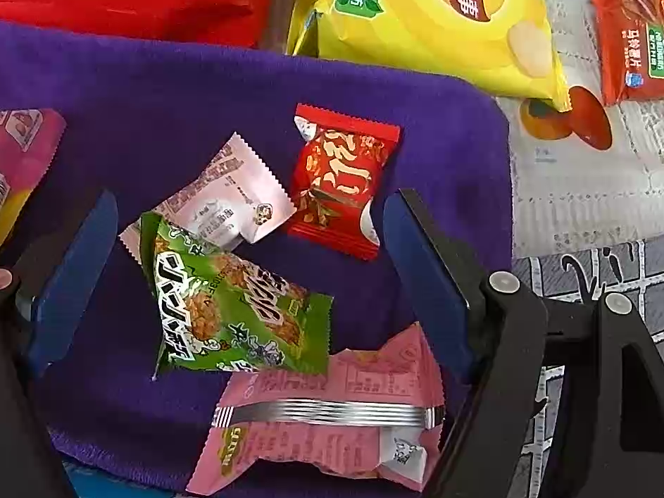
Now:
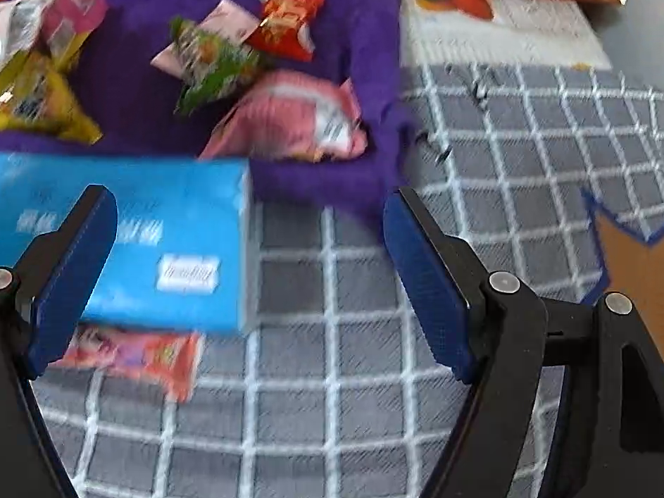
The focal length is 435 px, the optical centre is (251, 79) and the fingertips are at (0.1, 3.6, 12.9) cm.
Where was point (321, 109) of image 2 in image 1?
[388, 434]
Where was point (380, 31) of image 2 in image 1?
[485, 211]
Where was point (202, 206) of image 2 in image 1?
out of view
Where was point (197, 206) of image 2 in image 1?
out of view
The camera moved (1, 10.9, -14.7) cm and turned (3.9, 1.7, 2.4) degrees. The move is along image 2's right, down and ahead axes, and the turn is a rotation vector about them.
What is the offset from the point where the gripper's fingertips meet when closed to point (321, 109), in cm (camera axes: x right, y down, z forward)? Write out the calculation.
In image 1: (388, 434)
Lens distortion: too large to triangulate
Depth by eye ≈ 24.8 cm
Right of the camera = (x - centre x) · depth / focal length = (321 - 251) · 24.8 / 435 = 4.0 cm
Down from the camera = (y - centre y) · depth / focal length = (109 - 79) · 24.8 / 435 = 1.7 cm
Offset = (right, down, depth) - fingertips = (4.0, 1.7, 24.8) - (0.1, 3.6, 12.9) = (3.9, -1.9, 11.9) cm
Between the fingers? no
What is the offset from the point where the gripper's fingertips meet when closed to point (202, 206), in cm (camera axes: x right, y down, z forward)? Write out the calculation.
In image 1: out of view, so can't triangulate
Depth by eye ≈ 19.9 cm
Right of the camera ≈ -2.3 cm
Down from the camera ≈ 6.0 cm
Offset = (right, down, depth) - fingertips = (-2.3, 6.0, 19.9) - (0.1, 3.6, 12.9) = (-2.4, 2.4, 7.0) cm
Between the fingers? no
